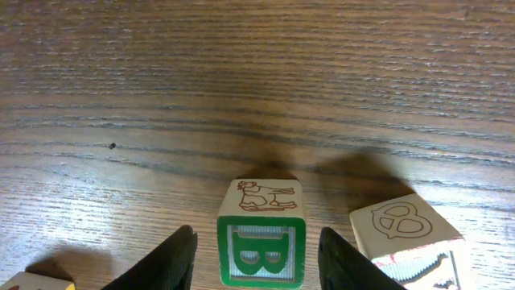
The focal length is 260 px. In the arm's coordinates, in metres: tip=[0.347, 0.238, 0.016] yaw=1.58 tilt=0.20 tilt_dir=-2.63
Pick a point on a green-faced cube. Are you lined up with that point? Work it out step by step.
Green-faced cube: at (261, 224)
Where the gripper would land: (254, 240)
Offset right in the image: about 0.003 m
Offset up in the image: about 0.010 m
Image right, in the arm's axes = (cos(yaw), sin(yaw)) = (cos(1.58), sin(1.58)) = (-0.009, 1.000)
Image up, in the arm's axes = (-sin(yaw), cos(yaw)) = (-1.000, -0.009)
Move = offset right * image right + offset up * image up = 0.003 * (-0.009, 1.000) + 0.010 * (-1.000, -0.009) = (-0.010, 0.003) m
Goal = tip + move = (0.347, 0.238) + (-0.010, 0.003) = (0.337, 0.241) m
Distance to move = sqrt((-0.010)^2 + 0.003^2) = 0.010 m
Lined up (within 0.02 m)? 0.010 < 0.02, so yes
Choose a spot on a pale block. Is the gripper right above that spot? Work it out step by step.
Pale block: at (410, 242)
Where the gripper would land: (254, 240)
Offset right in the image: about 0.054 m
Offset up in the image: about 0.004 m
Image right, in the arm's axes = (cos(yaw), sin(yaw)) = (cos(1.58), sin(1.58)) = (-0.009, 1.000)
Image up, in the arm's axes = (-sin(yaw), cos(yaw)) = (-1.000, -0.009)
Move = offset right * image right + offset up * image up = 0.054 * (-0.009, 1.000) + 0.004 * (-1.000, -0.009) = (-0.004, 0.054) m
Goal = tip + move = (0.347, 0.238) + (-0.004, 0.054) = (0.343, 0.292) m
Distance to move = sqrt((-0.004)^2 + 0.054^2) = 0.054 m
Lined up (within 0.02 m)? 0.054 >= 0.02, so no
